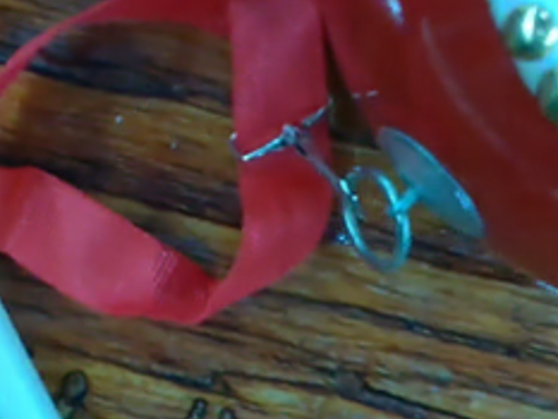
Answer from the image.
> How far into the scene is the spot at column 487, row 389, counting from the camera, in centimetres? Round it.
30 centimetres.
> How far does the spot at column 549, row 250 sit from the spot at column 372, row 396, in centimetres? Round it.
8 centimetres.
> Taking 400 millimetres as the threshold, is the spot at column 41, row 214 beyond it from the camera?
No.
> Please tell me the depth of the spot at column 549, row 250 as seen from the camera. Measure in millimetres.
232 millimetres.
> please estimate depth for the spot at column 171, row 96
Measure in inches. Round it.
11 inches.
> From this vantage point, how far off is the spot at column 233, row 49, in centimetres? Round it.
28 centimetres.
